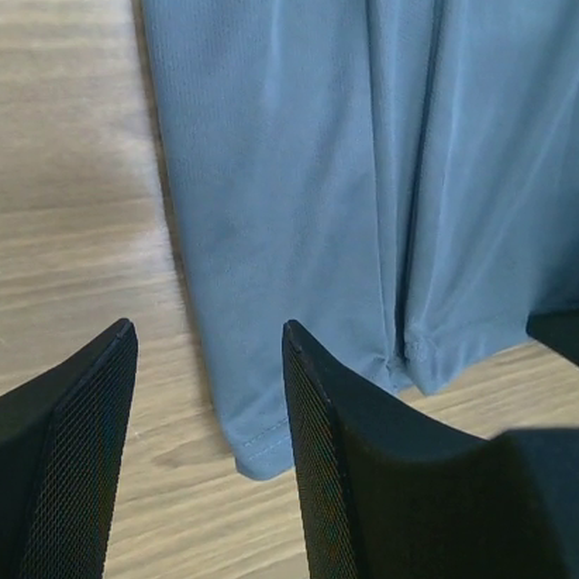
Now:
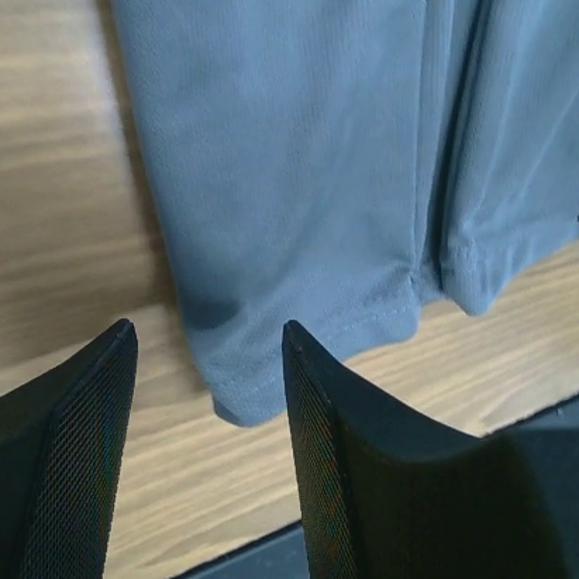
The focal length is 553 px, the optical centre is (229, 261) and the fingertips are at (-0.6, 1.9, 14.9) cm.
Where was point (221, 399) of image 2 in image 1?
[241, 457]
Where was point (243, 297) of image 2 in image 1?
[257, 379]
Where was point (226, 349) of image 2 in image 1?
[245, 418]
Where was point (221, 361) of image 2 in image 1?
[241, 427]
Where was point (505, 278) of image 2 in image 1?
[457, 367]
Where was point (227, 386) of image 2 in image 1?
[245, 447]
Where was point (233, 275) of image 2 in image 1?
[248, 362]
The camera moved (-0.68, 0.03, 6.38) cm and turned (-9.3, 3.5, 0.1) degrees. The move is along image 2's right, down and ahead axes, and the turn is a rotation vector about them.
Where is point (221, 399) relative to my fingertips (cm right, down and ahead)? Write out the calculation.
In image 1: (241, 457)
Lens distortion: small
With the camera's turn undone = (241, 457) rotated by (9.3, -3.5, -0.1) degrees = (208, 361)
Disparity in y = 361 - 399 = -38 px
Pixels from centre = 361 - 261 = 100 px
Depth = (focal length × move down - pixels from centre × move ahead) / disparity = (553 × 0.03 - 100 × 6.38) / (-38) = (16.59 - 638) / (-38) = -621.41 / (-38) = 16.4 cm
Right of the camera = (x - centre x) × depth / focal length = (221 - 229) × 16.4 / 553 = -0.2 cm
Down from the camera = (y - centre y) × depth / focal length = (399 - 261) × 16.4 / 553 = 4.1 cm
Offset = (right, down, depth) - fingertips = (-0.2, 4.1, 16.4) - (-0.6, 1.9, 14.9) = (0.4, 2.2, 1.5) cm
Between the fingers? no
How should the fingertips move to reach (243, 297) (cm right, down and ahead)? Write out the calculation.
In image 1: (257, 379)
Lens distortion: small
With the camera's turn undone = (257, 379) rotated by (9.3, -3.5, -0.1) degrees = (223, 287)
Disparity in x = 223 - 243 = -20 px
Pixels from centre = 223 - 229 = -6 px
Depth = (focal length × move right - pixels from centre × move ahead) / disparity = (553 × (-0.68) - (-6) × 6.38) / (-20) = (-376.04 - (-38.28)) / (-20) = -337.76 / (-20) = 16.9 cm
Right of the camera = (x - centre x) × depth / focal length = (243 - 229) × 16.9 / 553 = 0.4 cm
Down from the camera = (y - centre y) × depth / focal length = (297 - 261) × 16.9 / 553 = 1.1 cm
Offset = (right, down, depth) - fingertips = (0.4, 1.1, 16.9) - (-0.6, 1.9, 14.9) = (1.0, -0.8, 2.0) cm
Between the fingers? no
